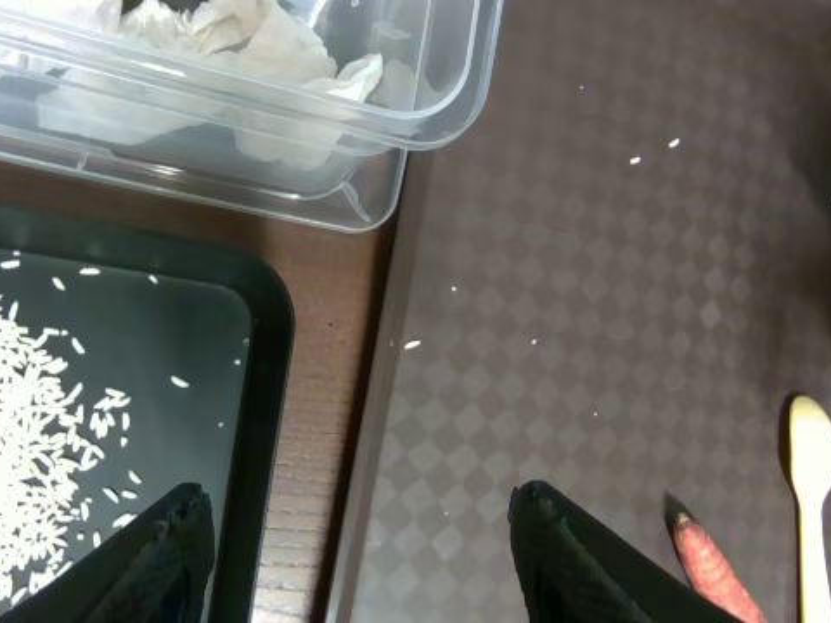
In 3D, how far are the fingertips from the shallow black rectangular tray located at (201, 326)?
Approx. 138 millimetres.
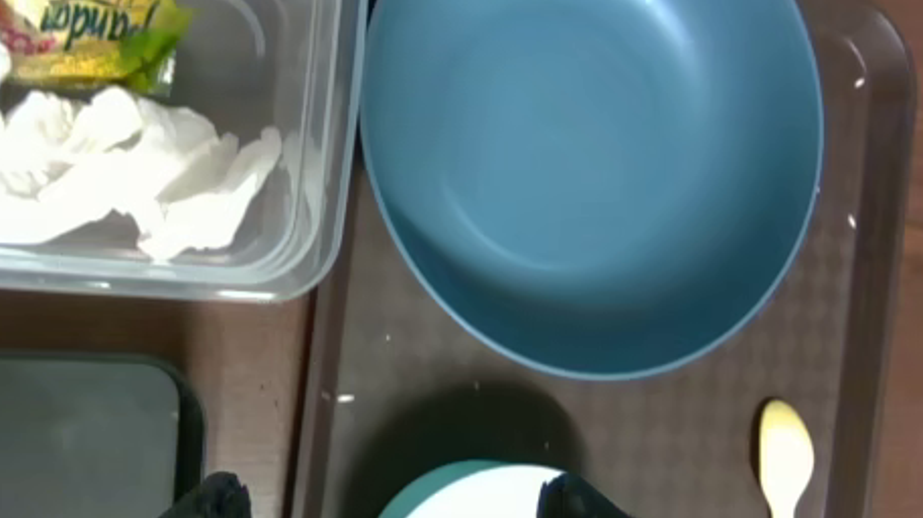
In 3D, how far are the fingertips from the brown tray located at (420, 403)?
Approx. 191 millimetres.
